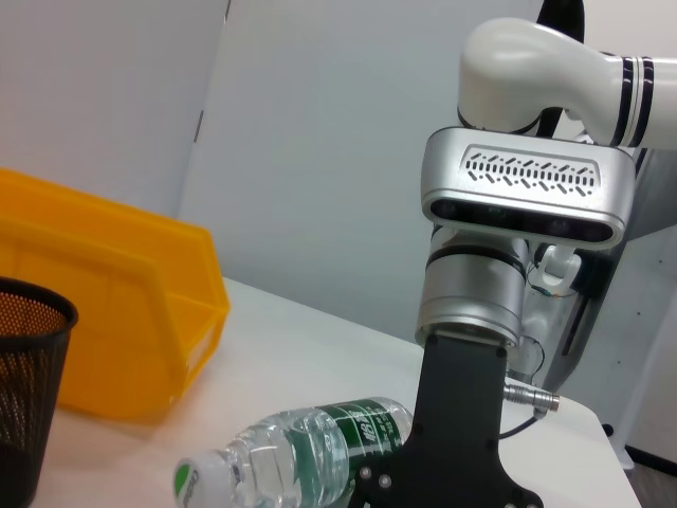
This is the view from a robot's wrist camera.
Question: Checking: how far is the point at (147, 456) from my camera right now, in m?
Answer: 0.42 m, roughly.

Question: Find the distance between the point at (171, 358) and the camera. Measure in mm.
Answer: I'd estimate 420 mm.

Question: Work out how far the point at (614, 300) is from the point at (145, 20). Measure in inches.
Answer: roughly 65 in

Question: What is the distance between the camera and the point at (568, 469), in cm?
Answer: It's about 59 cm away.

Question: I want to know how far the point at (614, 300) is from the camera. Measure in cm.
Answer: Somewhere near 190 cm.

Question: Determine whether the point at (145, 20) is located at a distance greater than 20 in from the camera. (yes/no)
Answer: yes

